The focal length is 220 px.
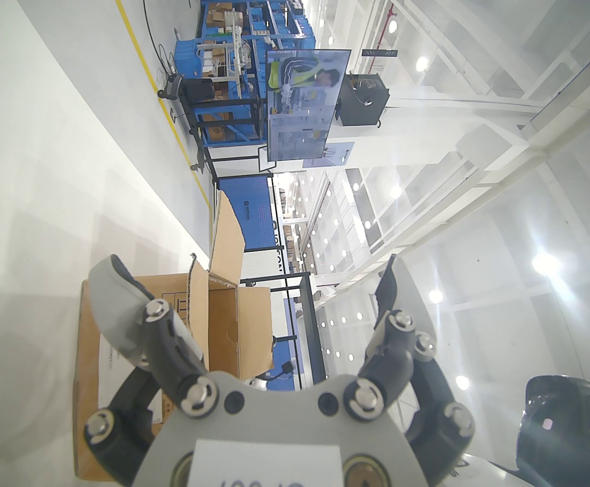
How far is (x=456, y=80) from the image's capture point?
337.8 cm

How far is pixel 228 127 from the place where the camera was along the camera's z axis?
9.774 ft

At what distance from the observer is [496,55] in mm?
2720

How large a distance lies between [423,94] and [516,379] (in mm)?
5402

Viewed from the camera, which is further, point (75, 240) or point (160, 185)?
point (160, 185)

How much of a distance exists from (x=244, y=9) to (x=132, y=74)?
3.08m

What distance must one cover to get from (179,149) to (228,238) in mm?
2535

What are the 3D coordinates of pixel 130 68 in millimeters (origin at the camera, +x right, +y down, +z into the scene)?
(-1121, -1328, 1524)

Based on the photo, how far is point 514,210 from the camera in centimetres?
392.6

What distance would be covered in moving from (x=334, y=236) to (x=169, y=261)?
5953mm

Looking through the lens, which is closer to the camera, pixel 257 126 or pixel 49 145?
pixel 49 145

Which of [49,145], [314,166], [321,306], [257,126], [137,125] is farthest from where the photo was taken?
[321,306]

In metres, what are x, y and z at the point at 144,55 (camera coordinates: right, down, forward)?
(-1.158, -1.624, 1.736)

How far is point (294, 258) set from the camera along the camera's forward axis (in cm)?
614.4

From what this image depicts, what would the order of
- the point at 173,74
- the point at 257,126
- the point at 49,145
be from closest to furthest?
the point at 49,145, the point at 173,74, the point at 257,126

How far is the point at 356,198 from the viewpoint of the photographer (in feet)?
18.32

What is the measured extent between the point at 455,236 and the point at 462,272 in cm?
72.5

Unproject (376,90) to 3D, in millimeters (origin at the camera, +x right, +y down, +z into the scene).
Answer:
(1215, -2014, 2734)

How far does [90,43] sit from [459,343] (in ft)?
20.66

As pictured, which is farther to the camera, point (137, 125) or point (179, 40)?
point (179, 40)

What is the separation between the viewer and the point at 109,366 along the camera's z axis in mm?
229

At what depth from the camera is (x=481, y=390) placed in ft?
13.12

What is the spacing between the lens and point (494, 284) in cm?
402.0
